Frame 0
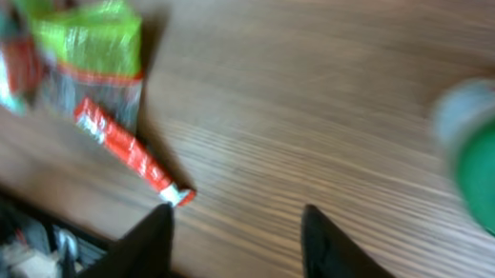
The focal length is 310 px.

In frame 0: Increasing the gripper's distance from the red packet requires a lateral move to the right.
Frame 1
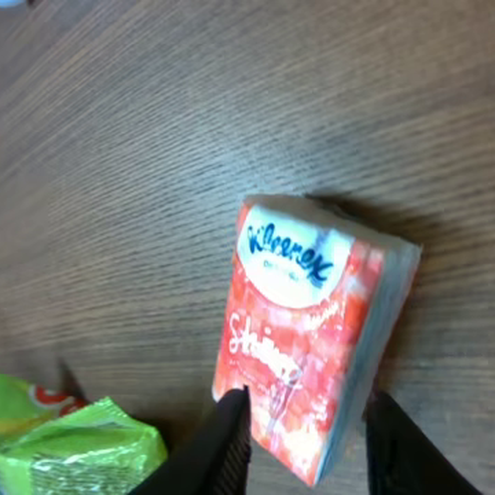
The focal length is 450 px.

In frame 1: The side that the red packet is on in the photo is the right.
